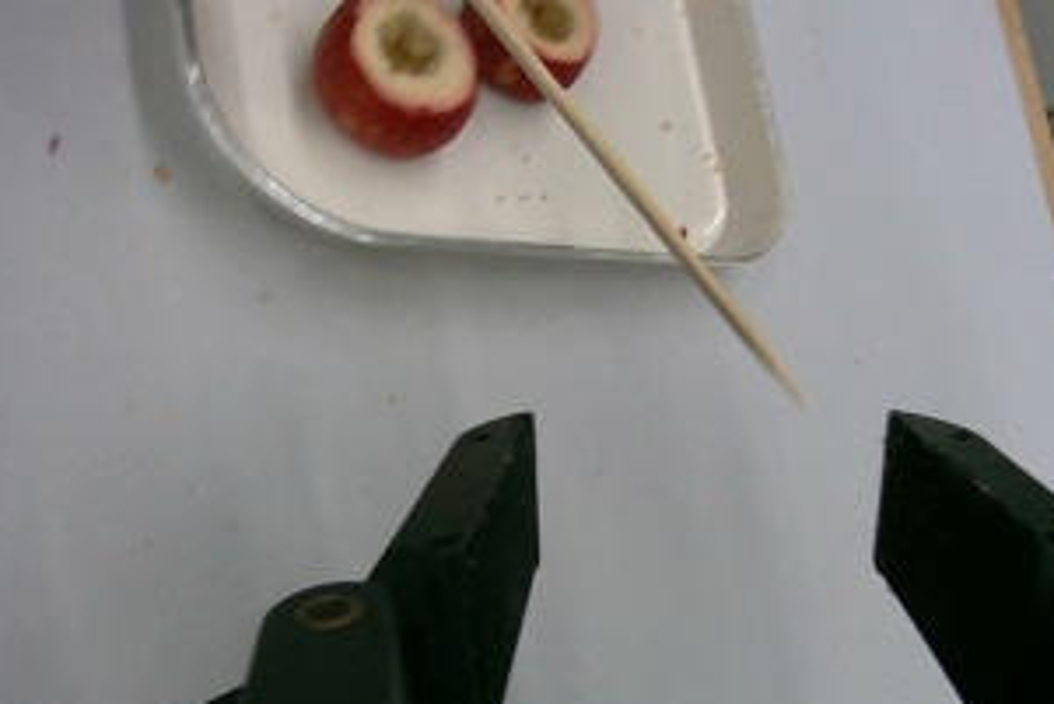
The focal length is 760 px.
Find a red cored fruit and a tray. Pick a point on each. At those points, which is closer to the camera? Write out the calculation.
Red cored fruit: pixel (393, 57), depth ≈ 14.3 cm
Tray: pixel (512, 190), depth ≈ 17.7 cm
Compare the depths: 14.3 < 17.7
Answer: red cored fruit
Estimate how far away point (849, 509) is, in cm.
23.7
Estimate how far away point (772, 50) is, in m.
0.261
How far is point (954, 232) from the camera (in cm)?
31.8
